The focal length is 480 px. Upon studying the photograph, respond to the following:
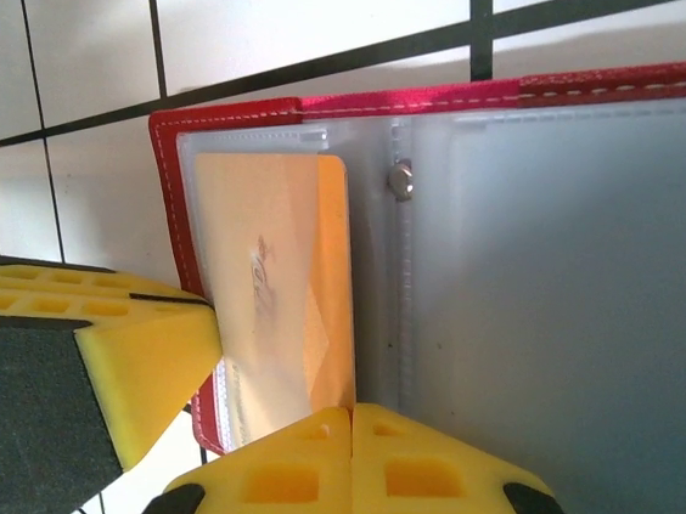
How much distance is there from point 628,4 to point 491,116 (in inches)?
0.88

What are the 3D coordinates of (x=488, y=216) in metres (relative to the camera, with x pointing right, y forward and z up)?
(0.023, 0.075, 0.006)

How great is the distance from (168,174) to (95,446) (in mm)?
70

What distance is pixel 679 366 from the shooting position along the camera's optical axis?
6.4cm

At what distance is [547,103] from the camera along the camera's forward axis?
6.9cm

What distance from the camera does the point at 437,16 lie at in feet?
0.27

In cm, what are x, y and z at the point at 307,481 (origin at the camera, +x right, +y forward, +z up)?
(-0.5, 7.1, -3.3)

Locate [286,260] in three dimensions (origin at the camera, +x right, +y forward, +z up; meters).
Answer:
(-0.012, 0.101, -0.001)

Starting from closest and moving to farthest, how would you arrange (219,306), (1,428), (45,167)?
(1,428), (219,306), (45,167)

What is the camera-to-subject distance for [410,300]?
87 millimetres

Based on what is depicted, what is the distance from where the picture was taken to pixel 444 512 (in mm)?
57

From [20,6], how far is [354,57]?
0.604 feet

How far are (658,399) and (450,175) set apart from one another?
0.04m

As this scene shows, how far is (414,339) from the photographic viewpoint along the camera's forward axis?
8.8 cm

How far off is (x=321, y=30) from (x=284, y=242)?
0.04 metres

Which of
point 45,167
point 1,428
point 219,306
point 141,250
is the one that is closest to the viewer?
point 1,428

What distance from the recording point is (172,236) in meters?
0.14

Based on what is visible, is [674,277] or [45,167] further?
[45,167]

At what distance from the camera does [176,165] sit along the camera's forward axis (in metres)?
0.13

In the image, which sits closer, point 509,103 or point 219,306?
point 509,103

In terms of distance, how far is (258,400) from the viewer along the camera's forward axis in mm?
121

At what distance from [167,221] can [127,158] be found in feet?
0.10

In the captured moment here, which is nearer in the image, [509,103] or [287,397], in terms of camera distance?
[509,103]
